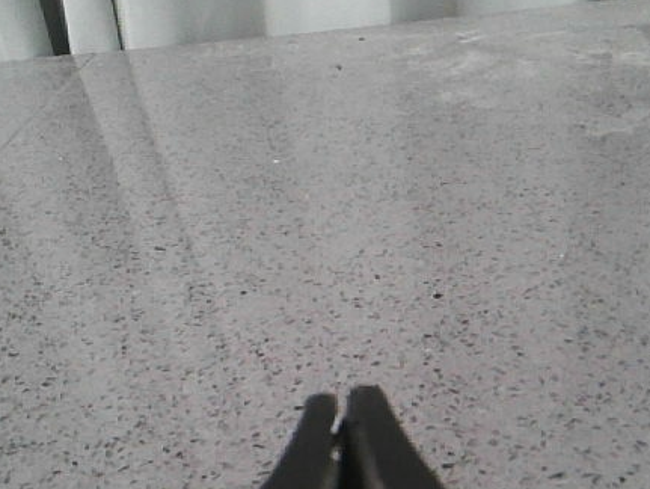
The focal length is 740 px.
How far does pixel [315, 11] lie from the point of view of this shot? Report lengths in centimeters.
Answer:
63.7
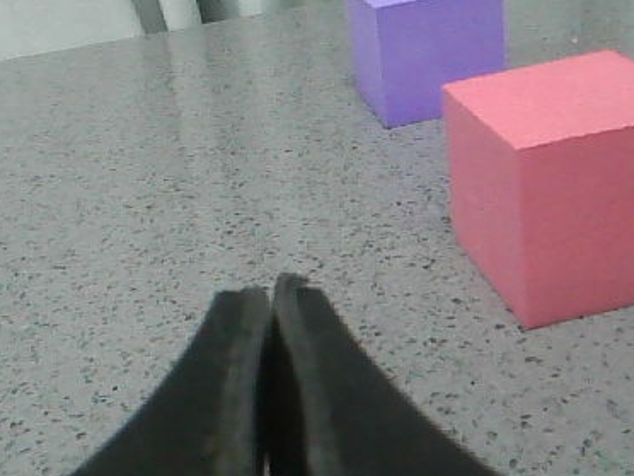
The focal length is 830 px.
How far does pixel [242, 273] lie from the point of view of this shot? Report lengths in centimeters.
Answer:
30.0
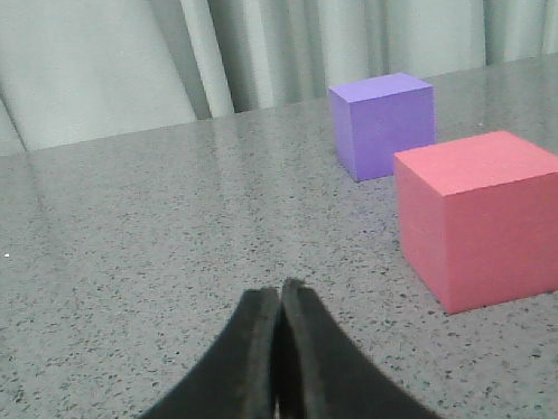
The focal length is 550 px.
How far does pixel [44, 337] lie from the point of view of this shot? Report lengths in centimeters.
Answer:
28.0
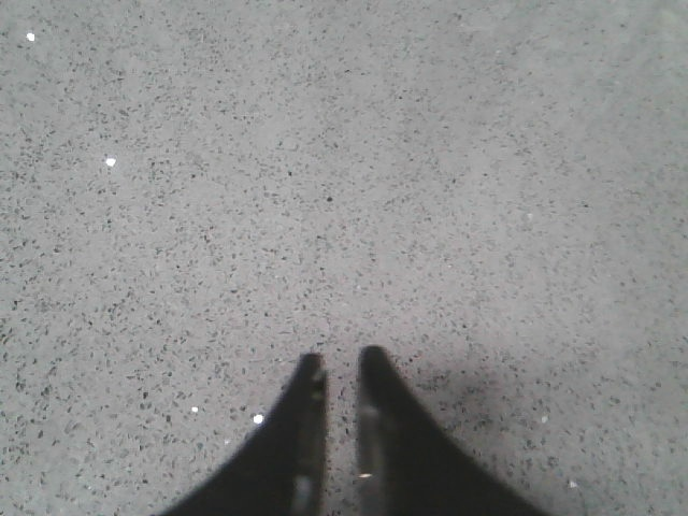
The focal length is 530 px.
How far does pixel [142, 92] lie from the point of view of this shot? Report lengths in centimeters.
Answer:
30.9
